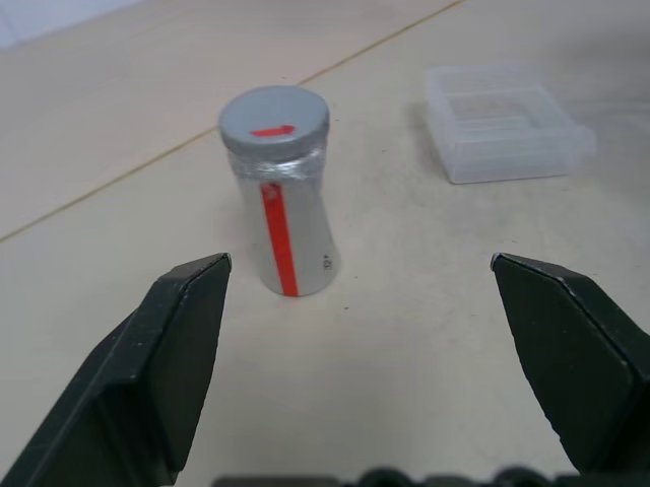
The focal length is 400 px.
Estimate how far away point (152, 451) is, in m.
0.07
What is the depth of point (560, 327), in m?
0.08
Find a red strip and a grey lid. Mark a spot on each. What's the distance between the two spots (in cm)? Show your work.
Red strip: at (271, 190), depth ≈ 17.9 cm
Grey lid: at (271, 122), depth ≈ 17.1 cm
Gap across the image ≈ 2.8 cm
Depth gap = 17.9 - 17.1 = 0.8 cm
Total distance = √(gap across the image² + depth gap²) = √(2.8² + 0.8²) = 2.9 cm
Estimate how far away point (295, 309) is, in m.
0.23
